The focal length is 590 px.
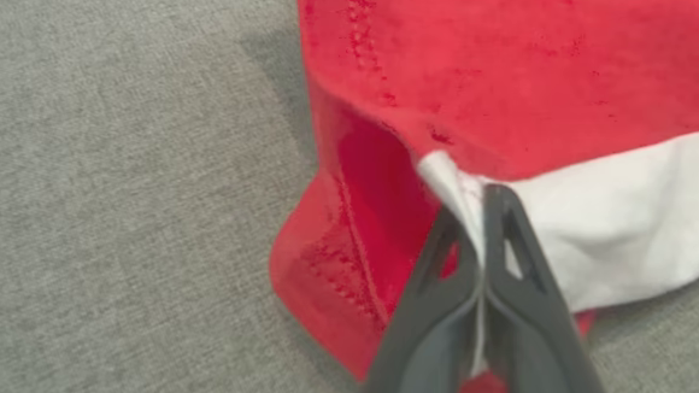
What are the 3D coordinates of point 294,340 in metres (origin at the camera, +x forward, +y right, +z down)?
(0.137, -0.012, 0.032)

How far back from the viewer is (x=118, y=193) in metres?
0.160

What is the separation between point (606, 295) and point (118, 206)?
118 millimetres

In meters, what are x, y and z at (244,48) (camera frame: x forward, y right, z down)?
(0.188, -0.032, -0.046)

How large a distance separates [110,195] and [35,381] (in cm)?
4.6

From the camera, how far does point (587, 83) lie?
0.419 feet

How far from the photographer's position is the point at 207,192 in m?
0.159

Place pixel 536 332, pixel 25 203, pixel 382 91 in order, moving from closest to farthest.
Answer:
pixel 536 332
pixel 382 91
pixel 25 203

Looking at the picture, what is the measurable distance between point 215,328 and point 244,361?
0.010m

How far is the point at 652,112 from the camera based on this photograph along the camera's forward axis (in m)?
0.129

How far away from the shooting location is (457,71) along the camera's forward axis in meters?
0.123

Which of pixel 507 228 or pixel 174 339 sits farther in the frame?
pixel 174 339

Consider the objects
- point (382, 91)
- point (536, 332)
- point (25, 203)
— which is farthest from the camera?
point (25, 203)

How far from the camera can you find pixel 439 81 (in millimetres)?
122

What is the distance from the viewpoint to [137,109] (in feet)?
0.576

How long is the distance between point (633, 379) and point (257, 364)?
0.086 metres

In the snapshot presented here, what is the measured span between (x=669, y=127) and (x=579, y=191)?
36 mm

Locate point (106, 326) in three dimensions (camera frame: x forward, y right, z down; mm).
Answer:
(141, -53, 28)

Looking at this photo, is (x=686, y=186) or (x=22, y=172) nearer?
(x=686, y=186)

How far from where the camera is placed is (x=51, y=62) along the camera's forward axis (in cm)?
18.7

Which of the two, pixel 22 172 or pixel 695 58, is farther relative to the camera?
pixel 22 172

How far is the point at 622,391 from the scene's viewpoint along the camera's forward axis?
129 mm

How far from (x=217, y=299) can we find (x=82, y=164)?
0.055 meters
